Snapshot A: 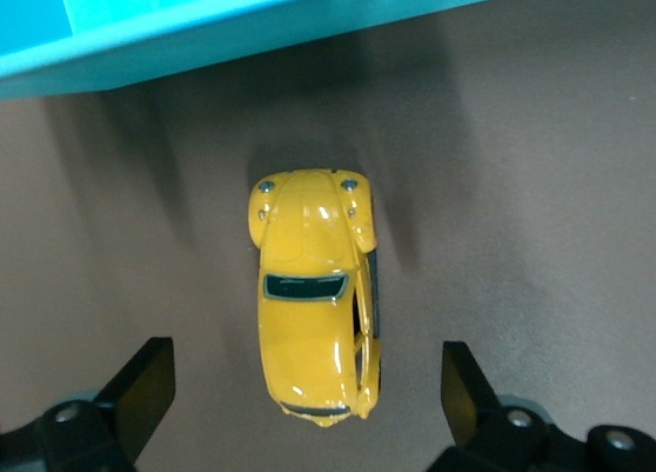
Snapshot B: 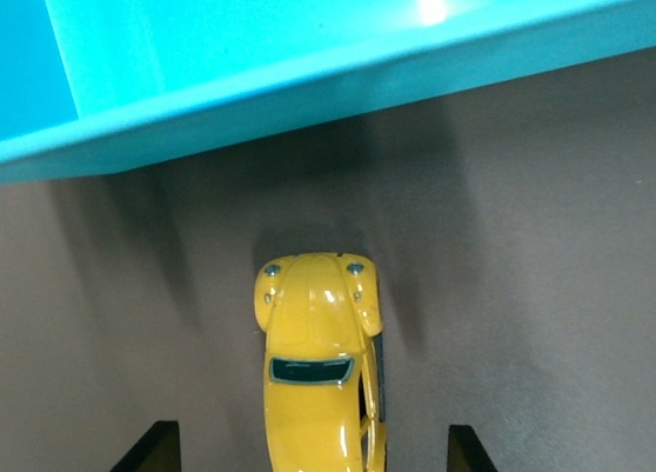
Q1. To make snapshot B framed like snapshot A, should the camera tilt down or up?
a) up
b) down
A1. b

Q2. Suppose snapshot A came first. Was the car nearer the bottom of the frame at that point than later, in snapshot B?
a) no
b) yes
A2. a

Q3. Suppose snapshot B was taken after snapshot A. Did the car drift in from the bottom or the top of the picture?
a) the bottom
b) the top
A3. b

